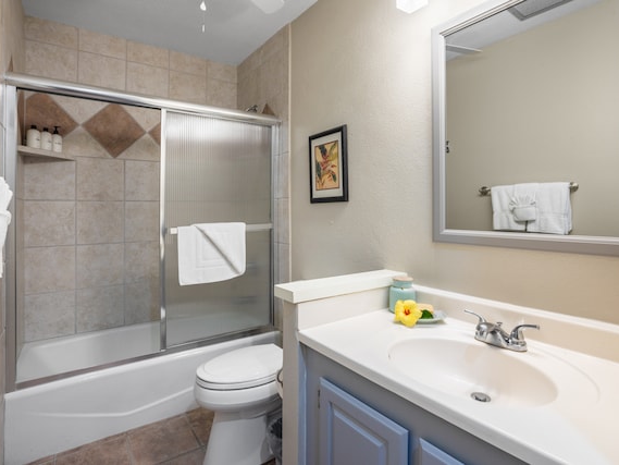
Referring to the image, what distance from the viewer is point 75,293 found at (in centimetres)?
227

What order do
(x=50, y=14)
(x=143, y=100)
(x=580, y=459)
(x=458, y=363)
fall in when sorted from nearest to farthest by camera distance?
(x=580, y=459) < (x=458, y=363) < (x=143, y=100) < (x=50, y=14)

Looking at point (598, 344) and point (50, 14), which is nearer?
point (598, 344)

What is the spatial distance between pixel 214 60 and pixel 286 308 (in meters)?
2.44

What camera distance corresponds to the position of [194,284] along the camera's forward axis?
6.36 ft

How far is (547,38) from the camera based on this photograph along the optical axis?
1.01 meters

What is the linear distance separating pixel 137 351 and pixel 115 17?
2.28 metres

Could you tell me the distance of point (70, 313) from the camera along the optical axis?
2.25 metres

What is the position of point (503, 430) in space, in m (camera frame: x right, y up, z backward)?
(0.35, -0.36, -0.60)

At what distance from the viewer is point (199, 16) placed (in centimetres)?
207

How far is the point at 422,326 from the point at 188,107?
5.53ft

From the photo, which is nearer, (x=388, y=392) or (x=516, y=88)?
(x=388, y=392)

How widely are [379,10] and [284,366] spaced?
163 cm

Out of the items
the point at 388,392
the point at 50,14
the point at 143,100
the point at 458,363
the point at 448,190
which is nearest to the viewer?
the point at 388,392

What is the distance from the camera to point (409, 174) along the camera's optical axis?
1.41 meters

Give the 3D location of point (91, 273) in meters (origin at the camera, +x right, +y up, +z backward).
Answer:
(-1.60, -0.30, -2.33)

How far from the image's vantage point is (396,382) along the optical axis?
771 millimetres

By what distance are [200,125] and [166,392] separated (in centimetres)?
161

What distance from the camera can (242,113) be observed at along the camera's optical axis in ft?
6.87

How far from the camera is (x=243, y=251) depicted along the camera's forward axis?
208cm

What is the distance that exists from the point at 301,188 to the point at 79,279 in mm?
1730

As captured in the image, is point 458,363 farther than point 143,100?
No

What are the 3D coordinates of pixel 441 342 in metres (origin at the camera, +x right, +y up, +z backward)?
(0.42, -0.35, -1.06)
